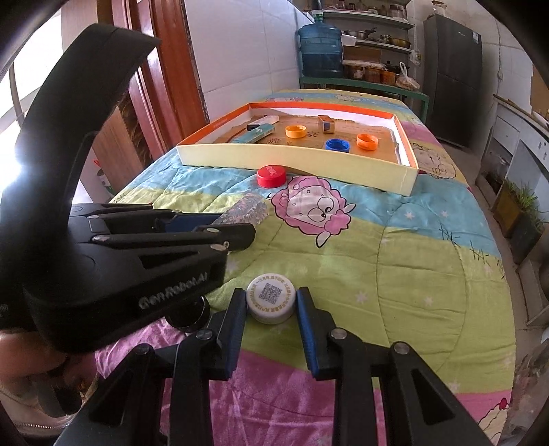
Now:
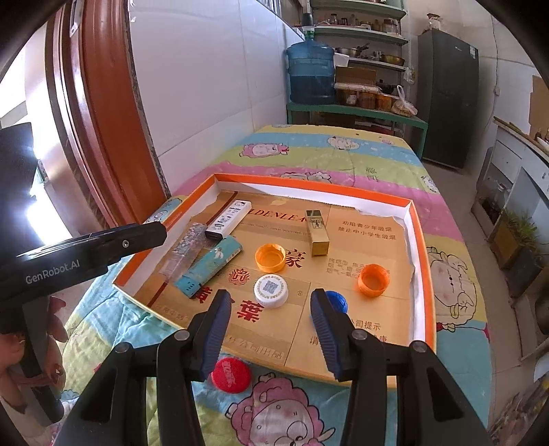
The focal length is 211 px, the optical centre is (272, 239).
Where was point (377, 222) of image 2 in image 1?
[371, 127]
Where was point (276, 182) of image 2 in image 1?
[296, 105]
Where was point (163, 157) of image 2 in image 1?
[207, 95]
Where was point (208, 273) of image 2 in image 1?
[252, 138]
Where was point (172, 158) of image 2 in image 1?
[213, 97]
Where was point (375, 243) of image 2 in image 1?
[368, 133]
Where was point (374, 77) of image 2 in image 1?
[380, 56]
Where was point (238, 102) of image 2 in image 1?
[260, 68]
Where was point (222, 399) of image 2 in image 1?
[263, 192]
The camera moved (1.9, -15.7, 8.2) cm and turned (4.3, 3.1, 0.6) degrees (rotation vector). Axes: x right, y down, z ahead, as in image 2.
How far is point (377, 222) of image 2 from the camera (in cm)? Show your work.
Same point in image 1: (371, 127)
Lens distortion: too large to triangulate
Estimated depth: about 25.0 cm
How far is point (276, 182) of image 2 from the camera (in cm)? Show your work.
Same point in image 1: (296, 105)
Lens distortion: too large to triangulate
Estimated depth: about 29.4 cm
